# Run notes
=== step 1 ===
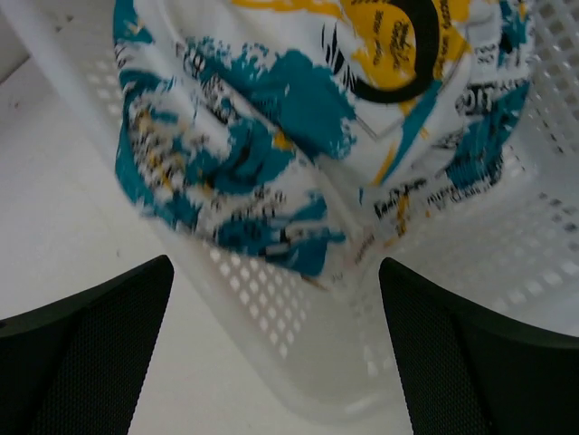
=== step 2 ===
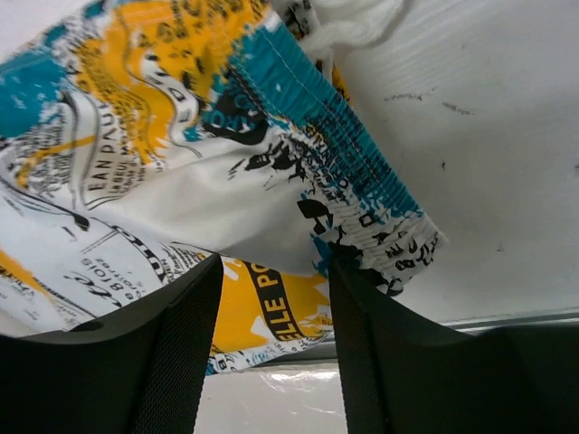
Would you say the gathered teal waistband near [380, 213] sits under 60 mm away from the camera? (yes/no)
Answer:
No.
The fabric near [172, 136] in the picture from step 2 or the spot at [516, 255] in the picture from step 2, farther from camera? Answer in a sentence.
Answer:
For the fabric near [172, 136] in the picture from step 2 versus the spot at [516, 255] in the picture from step 2, the deeper object is the spot at [516, 255] in the picture from step 2.
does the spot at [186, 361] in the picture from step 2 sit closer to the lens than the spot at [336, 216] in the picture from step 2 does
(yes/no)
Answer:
Yes.
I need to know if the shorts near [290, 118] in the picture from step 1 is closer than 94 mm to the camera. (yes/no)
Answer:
No.
